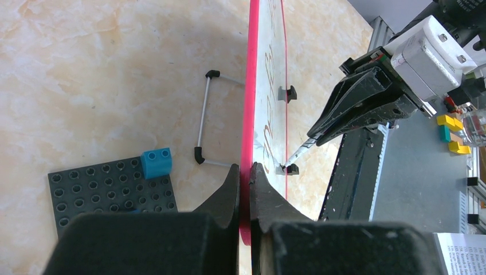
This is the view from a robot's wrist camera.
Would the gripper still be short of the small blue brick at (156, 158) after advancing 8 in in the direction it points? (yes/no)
No.
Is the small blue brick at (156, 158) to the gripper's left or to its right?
I'm going with left.
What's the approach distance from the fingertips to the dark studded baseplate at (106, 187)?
6.0 cm or so.
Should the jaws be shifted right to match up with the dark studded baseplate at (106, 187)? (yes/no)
No.
